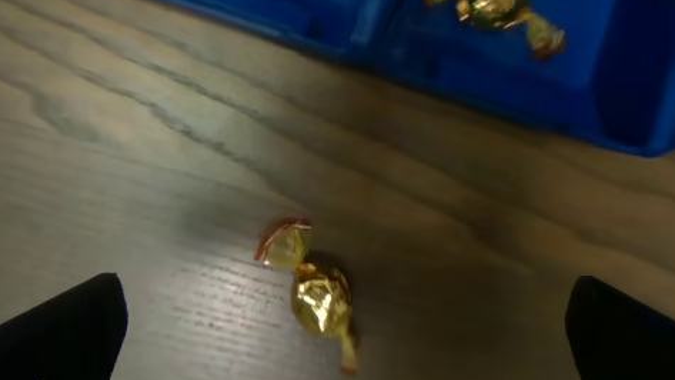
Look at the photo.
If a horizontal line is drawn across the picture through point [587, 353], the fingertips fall above it.
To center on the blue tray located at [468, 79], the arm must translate right.
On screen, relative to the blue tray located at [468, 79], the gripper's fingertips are lower.
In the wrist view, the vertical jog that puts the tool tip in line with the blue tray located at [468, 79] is 12 mm up.
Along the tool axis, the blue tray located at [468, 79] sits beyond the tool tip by 83 mm.
